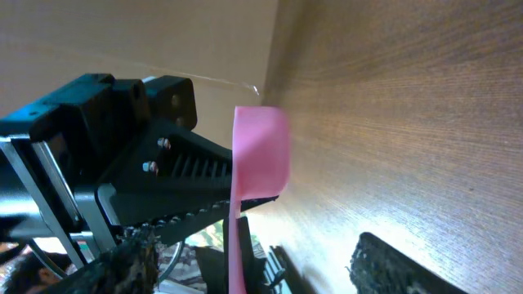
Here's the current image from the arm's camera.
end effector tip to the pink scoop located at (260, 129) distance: 48 mm
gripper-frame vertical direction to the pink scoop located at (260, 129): up
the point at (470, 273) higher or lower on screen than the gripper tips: lower
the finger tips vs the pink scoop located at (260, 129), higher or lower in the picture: lower
